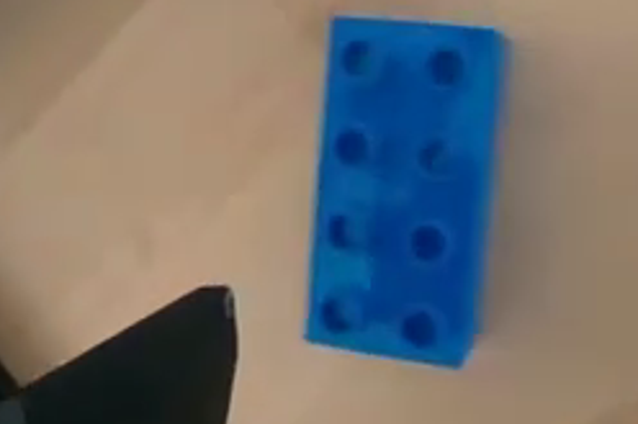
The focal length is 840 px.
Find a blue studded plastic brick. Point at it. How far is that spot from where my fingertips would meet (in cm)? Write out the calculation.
Where the fingertips would meet: at (476, 317), depth ~ 11.0 cm
Blue studded plastic brick: at (418, 73), depth ~ 14.8 cm
Ahead = object depth - fingertip depth = 14.8 - 11.0 = 3.8 cm
Right of the fingertips ~ -0.7 cm
Down from the fingertips ~ -3.7 cm
Straight-line distance = sqrt(ahead**2 + right**2 + down**2) = sqrt(3.8**2 + (-0.7)**2 + (-3.7)**2) = 5.3 cm
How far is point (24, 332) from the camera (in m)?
0.191
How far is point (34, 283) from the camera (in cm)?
19.0
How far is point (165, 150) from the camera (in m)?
0.180
